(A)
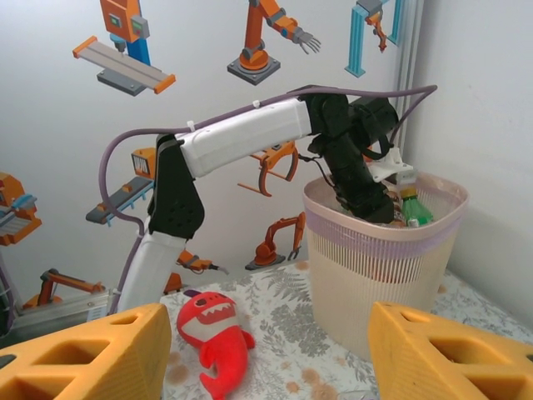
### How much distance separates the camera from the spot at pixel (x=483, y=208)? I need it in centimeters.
77.1 centimeters

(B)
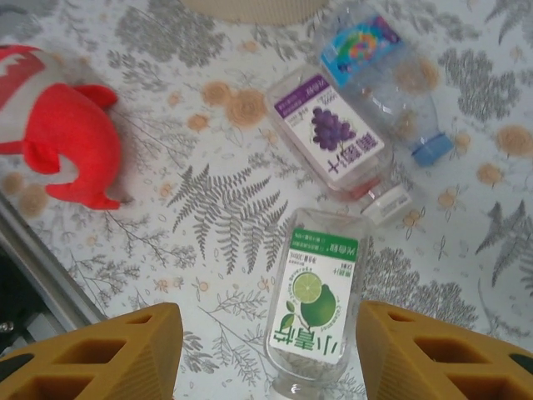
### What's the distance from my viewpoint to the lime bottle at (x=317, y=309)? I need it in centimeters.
24.9 centimeters

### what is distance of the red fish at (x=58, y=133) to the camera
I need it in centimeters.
31.6 centimeters

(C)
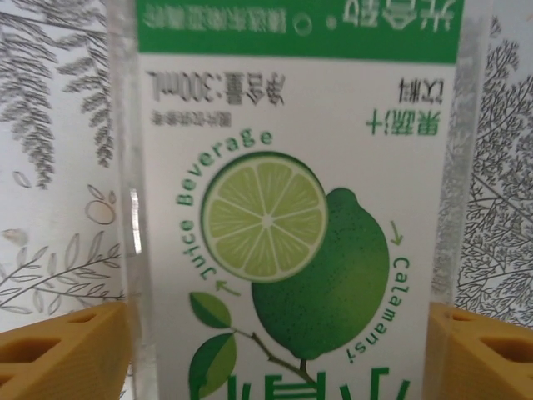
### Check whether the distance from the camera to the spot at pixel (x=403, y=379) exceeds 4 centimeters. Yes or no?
yes

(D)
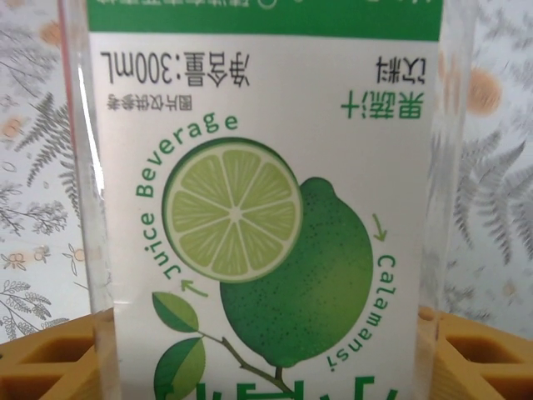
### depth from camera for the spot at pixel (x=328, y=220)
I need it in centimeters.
5.3 centimeters

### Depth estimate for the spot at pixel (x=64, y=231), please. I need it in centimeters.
22.7 centimeters

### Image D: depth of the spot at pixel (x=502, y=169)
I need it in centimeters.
26.0 centimeters

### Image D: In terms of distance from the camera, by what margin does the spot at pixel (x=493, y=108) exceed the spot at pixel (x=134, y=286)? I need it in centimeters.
21.6 centimeters

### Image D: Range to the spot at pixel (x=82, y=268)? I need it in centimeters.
22.4 centimeters

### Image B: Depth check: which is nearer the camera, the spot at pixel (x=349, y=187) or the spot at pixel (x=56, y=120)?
the spot at pixel (x=349, y=187)

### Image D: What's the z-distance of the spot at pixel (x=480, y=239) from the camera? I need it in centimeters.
24.8 centimeters

